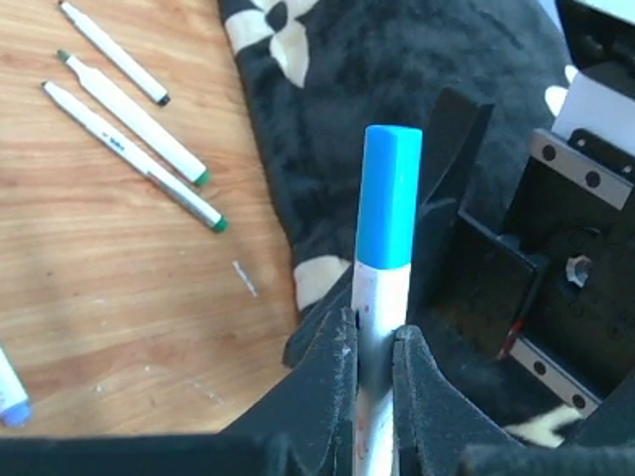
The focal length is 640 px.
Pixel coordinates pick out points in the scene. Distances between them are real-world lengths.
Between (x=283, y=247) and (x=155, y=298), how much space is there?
12.9 centimetres

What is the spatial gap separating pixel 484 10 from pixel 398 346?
415 mm

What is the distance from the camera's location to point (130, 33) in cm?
45.2

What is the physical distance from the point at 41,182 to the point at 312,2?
0.26m

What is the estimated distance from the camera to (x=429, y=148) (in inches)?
9.28

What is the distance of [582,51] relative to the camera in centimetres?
20.5

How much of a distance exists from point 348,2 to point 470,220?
286 millimetres

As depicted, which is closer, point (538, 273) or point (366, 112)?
point (538, 273)

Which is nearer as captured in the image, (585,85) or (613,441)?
(613,441)

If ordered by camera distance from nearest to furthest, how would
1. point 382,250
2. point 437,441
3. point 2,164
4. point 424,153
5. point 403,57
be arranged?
1. point 437,441
2. point 382,250
3. point 424,153
4. point 2,164
5. point 403,57

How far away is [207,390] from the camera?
1.132 ft

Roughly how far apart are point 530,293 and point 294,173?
265mm

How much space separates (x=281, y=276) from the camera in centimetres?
44.1

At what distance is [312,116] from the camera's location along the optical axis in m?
0.48

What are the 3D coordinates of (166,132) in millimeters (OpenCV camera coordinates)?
(-94, -66, 410)

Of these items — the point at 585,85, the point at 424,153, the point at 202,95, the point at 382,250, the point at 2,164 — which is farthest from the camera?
the point at 202,95

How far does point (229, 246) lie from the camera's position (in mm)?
419

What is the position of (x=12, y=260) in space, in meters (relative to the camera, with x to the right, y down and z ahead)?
(-0.138, 0.011, 0.302)

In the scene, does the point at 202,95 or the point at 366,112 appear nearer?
the point at 366,112

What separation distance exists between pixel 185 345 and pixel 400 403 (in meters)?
0.27

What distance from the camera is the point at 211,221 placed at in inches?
16.00

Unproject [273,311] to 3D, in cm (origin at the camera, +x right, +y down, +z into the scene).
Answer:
(-2.8, 4.8, 41.8)

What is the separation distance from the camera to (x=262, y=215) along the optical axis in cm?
46.2
